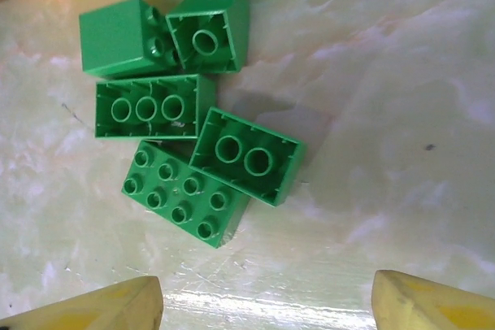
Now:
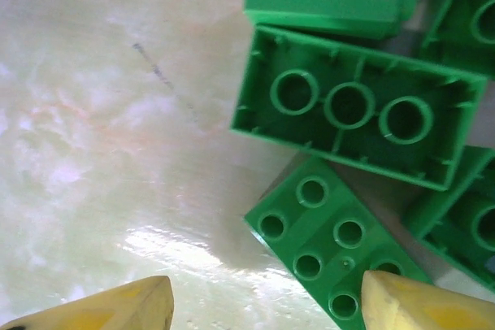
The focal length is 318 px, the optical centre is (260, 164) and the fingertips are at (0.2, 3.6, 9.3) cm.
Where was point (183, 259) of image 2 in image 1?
[103, 226]
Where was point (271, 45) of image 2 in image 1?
[106, 89]
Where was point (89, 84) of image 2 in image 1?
[42, 132]
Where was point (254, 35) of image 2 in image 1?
[96, 85]
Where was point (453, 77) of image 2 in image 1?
[185, 78]
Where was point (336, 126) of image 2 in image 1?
[144, 121]
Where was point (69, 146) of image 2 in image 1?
[35, 172]
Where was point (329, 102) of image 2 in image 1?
[136, 110]
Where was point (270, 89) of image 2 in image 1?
[111, 112]
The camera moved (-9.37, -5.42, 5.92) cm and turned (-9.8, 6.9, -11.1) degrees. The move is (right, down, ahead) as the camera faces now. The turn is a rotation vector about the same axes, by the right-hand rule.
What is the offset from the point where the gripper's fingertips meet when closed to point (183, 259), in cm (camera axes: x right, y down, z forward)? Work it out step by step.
Same point in image 1: (103, 226)
Lens distortion: small
Without the rotation = (103, 226) rotated by (9.8, -6.9, 11.1) degrees = (50, 137)
Disparity in x = 50 - 183 = -133 px
Pixels from centre = 50 - 260 = -210 px
Depth = (focal length * move right - pixels from centre * move ahead) / disparity = (318 * (-9.37) - (-210) * 5.92) / (-133) = (-2979.66 - (-1243.2)) / (-133) = -1736.46 / (-133) = 13.1 cm
Right of the camera = (x - centre x) * depth / focal length = (183 - 260) * 13.1 / 318 = -3.2 cm
Down from the camera = (y - centre y) * depth / focal length = (259 - 164) * 13.1 / 318 = 3.9 cm
From the fingertips = (right, down, depth) - fingertips = (-3.2, 3.9, 13.1) - (0.2, 3.6, 9.3) = (-3.4, 0.3, 3.8) cm
Between the fingers? no
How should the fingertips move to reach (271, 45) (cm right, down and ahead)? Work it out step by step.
Same point in image 1: (106, 89)
Lens distortion: small
Without the rotation = (106, 89) rotated by (9.8, -6.9, 11.1) degrees = (69, -16)
Disparity in x = 69 - 271 = -202 px
Pixels from centre = 69 - 260 = -191 px
Depth = (focal length * move right - pixels from centre * move ahead) / disparity = (318 * (-9.37) - (-191) * 5.92) / (-202) = (-2979.66 - (-1130.72)) / (-202) = -1848.94 / (-202) = 9.2 cm
Right of the camera = (x - centre x) * depth / focal length = (271 - 260) * 9.2 / 318 = 0.3 cm
Down from the camera = (y - centre y) * depth / focal length = (45 - 164) * 9.2 / 318 = -3.4 cm
From the fingertips = (right, down, depth) - fingertips = (0.3, -3.4, 9.2) - (0.2, 3.6, 9.3) = (0.1, -7.0, -0.1) cm
Between the fingers? no
